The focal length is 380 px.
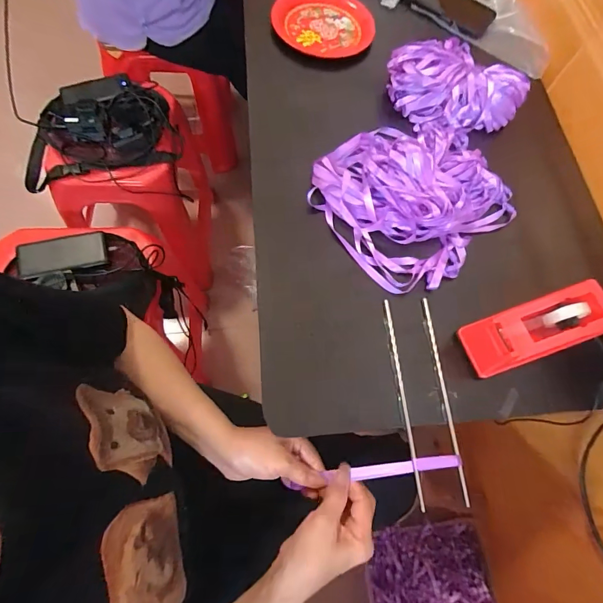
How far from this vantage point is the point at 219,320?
1.216 m

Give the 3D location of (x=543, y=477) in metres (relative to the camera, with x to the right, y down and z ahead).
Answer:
(0.458, 0.333, 0.720)

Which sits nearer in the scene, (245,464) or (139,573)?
(139,573)

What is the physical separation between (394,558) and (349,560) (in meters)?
0.664

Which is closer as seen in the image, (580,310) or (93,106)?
(580,310)

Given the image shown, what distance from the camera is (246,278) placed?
4.125 ft

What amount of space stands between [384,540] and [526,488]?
35.6 cm

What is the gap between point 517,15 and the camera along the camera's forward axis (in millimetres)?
694

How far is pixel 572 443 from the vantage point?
2.065 ft

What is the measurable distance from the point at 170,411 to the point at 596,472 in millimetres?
641

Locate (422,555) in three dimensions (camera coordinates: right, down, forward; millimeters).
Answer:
(285, 600, 899)

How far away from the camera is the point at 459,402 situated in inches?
16.91

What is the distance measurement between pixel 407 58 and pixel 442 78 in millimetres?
69

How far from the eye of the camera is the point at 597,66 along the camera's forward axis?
0.598m

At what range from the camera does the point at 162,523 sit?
32.6 centimetres

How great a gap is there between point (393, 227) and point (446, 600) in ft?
2.899

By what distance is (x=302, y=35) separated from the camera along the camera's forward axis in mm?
631

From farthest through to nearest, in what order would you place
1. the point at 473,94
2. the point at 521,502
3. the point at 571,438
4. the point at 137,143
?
the point at 137,143
the point at 521,502
the point at 571,438
the point at 473,94

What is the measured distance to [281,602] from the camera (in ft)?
1.132

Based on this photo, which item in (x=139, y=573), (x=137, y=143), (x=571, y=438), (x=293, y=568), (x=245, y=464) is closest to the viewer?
(x=139, y=573)

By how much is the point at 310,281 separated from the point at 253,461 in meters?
0.223

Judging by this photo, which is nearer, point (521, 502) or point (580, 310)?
point (580, 310)

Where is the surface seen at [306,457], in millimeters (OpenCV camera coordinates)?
(6, 177, 432)
